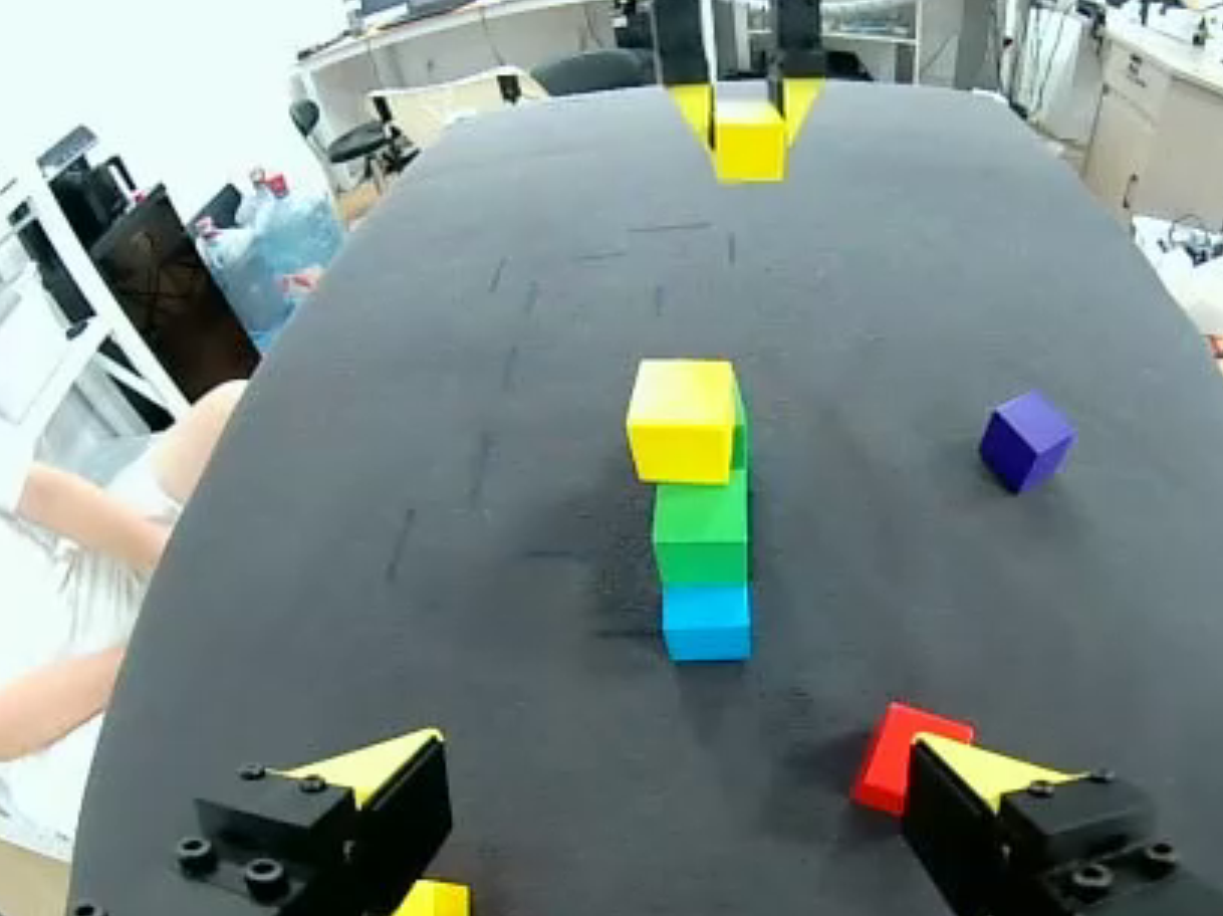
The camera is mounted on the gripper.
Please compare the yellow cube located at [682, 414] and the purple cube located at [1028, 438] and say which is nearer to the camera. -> the yellow cube
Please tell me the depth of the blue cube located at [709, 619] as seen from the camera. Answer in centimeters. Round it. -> approx. 22 cm
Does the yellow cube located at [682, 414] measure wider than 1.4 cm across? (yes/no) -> yes
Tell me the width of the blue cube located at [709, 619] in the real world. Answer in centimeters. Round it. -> approx. 3 cm
